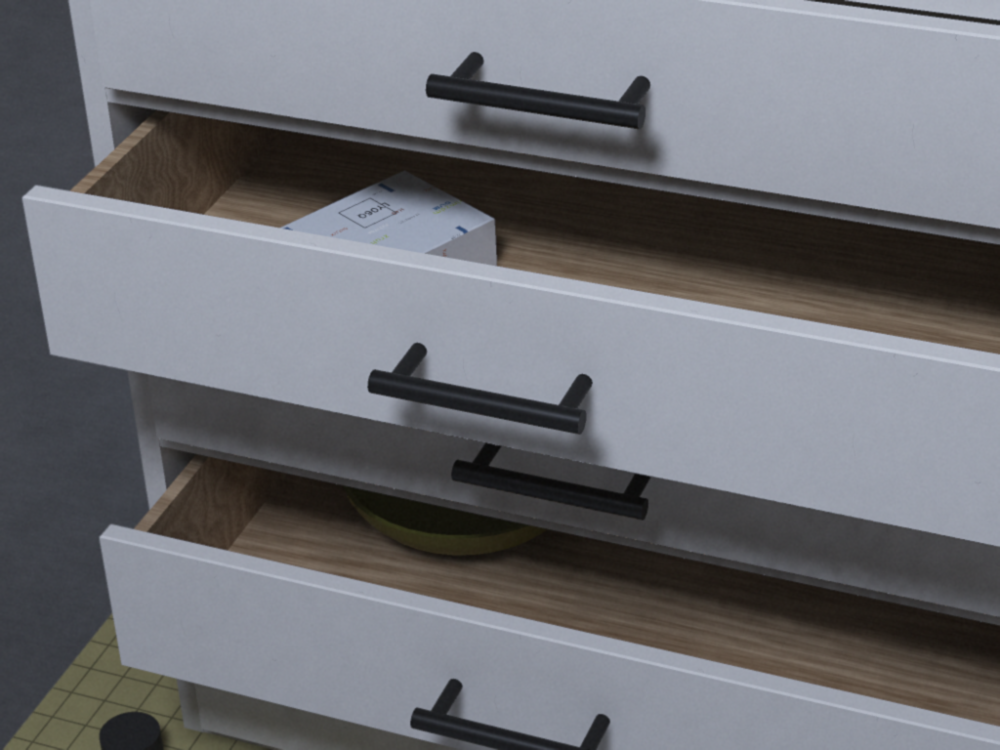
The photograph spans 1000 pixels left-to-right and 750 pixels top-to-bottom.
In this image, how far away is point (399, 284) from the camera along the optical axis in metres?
1.059

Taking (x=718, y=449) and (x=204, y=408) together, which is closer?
(x=718, y=449)

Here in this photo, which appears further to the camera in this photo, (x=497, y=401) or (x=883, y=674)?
(x=883, y=674)

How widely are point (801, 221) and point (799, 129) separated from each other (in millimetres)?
212

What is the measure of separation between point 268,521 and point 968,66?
57.5cm

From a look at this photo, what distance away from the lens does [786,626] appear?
4.272ft

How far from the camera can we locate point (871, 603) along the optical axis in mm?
1316

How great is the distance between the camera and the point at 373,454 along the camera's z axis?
123.7 cm

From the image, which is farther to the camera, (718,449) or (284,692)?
(284,692)

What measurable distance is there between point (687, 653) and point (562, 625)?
73 mm

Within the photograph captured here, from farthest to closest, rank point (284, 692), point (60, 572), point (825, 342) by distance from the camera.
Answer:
point (60, 572) → point (284, 692) → point (825, 342)

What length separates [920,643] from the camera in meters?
1.286

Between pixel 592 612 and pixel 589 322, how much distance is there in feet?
1.077

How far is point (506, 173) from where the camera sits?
51.08 inches

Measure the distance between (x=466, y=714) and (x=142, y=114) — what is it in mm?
355

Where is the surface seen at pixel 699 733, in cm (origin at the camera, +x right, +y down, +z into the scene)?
(9.9, 17.8, 116.1)

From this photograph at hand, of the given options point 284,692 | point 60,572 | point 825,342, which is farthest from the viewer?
point 60,572

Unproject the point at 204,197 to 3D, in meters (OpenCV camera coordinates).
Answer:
(-0.160, -0.096, 1.271)

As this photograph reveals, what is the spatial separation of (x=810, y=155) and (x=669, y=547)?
0.846ft

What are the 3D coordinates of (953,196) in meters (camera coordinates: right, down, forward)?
(0.198, -0.078, 1.022)

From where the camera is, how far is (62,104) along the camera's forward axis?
365.2cm

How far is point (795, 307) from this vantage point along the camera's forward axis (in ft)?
3.850

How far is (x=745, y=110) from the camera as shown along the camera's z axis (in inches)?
40.87
